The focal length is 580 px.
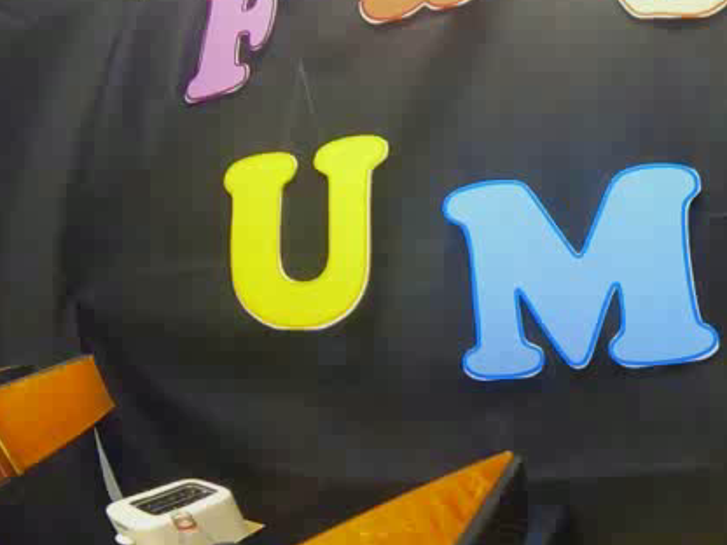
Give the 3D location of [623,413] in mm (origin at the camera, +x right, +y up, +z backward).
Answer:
(317, -213, -644)

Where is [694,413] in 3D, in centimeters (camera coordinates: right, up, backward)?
(39.7, -21.6, -59.7)

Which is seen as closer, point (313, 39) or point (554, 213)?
point (554, 213)

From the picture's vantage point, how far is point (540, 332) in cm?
70.8

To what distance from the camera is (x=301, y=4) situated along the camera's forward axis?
3.019 feet

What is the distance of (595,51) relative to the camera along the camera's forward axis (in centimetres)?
67.8

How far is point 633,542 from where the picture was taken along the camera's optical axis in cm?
62.7

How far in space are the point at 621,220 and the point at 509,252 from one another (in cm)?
15.7

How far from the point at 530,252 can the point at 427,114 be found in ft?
0.92

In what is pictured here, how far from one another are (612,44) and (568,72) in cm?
7.9

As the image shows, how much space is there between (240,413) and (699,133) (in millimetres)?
870

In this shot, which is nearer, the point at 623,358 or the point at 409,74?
the point at 623,358

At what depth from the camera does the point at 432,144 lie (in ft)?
2.58

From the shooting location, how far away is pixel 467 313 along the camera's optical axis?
753 mm

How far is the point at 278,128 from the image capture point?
0.91 metres

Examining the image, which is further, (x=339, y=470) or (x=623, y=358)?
(x=339, y=470)

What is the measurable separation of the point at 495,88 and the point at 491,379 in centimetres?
46.2

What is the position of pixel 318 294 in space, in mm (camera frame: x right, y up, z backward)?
(-70, -37, -857)

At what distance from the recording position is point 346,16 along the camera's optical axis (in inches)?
34.41

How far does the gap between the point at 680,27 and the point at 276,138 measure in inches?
26.02

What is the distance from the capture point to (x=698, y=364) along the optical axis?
0.60 metres
